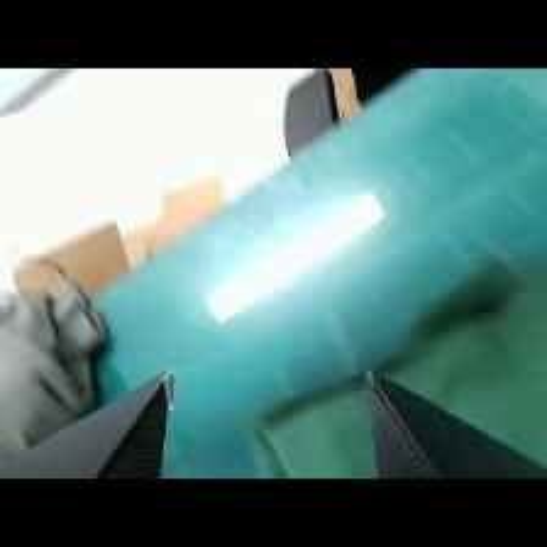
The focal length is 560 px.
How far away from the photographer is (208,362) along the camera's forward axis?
0.471m

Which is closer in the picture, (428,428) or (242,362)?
(428,428)

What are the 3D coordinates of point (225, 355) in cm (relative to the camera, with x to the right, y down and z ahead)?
(-1.0, 4.3, 46.4)

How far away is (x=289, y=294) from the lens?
1.494 ft

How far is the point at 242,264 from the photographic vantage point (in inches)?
19.68

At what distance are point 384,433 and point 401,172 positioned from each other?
0.349m

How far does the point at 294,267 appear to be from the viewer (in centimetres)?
46.5

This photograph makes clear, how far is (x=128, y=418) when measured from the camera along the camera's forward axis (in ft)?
0.437

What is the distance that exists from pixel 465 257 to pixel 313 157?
0.185m

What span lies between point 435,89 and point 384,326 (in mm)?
222

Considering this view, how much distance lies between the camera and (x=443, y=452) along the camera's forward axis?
0.367ft

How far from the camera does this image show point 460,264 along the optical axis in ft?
1.280

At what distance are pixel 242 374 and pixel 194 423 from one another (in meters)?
0.056

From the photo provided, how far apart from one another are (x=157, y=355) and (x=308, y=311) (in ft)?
0.500

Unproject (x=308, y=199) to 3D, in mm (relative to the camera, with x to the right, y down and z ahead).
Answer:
(63, -92, 492)

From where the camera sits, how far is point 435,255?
40.2cm

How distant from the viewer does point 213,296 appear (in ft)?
1.646

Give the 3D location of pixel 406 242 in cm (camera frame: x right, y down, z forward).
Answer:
(12.6, -4.5, 41.7)

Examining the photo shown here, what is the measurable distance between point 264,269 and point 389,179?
0.126 meters

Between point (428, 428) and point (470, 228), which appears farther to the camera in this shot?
point (470, 228)

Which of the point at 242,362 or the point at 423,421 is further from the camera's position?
the point at 242,362
